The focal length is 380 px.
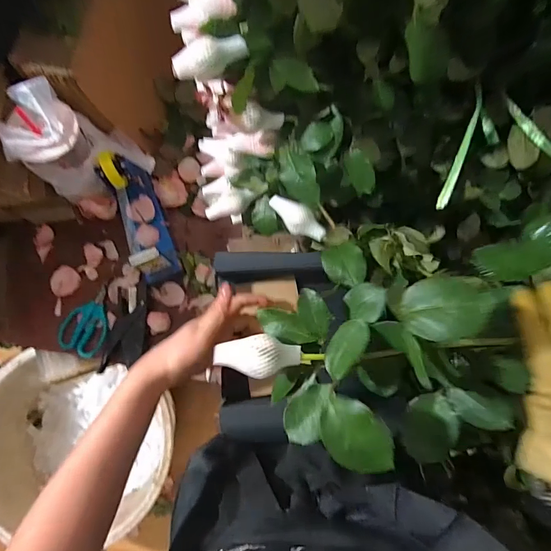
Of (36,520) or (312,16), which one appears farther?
(36,520)

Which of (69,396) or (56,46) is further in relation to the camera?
(69,396)

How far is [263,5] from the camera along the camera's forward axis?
0.326m

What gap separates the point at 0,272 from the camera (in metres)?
0.634

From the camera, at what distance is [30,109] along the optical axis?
473 millimetres

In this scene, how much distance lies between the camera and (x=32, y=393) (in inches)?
46.78

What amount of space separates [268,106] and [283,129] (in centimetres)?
3.2

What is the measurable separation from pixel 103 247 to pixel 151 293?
11.8 centimetres

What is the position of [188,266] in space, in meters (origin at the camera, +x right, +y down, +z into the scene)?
(-0.147, -0.016, 0.633)

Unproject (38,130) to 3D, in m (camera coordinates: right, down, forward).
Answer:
(-0.301, -0.185, 0.479)

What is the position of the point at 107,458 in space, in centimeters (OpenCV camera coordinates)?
(-16.1, 17.5, 36.0)

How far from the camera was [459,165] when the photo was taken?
42.5 centimetres

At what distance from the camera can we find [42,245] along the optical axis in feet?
2.110

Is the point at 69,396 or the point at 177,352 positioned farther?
the point at 69,396

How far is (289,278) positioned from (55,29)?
1.446 ft

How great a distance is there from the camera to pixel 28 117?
1.563ft

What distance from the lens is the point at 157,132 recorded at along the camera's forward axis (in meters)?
0.651

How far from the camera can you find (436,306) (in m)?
0.285

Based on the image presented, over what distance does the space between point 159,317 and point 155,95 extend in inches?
14.73

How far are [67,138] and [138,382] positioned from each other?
338 mm

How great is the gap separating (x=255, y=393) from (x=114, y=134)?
1.439 ft

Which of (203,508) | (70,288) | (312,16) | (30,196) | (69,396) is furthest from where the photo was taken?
(69,396)

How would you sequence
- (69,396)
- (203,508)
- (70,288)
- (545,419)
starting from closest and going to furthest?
1. (545,419)
2. (203,508)
3. (70,288)
4. (69,396)
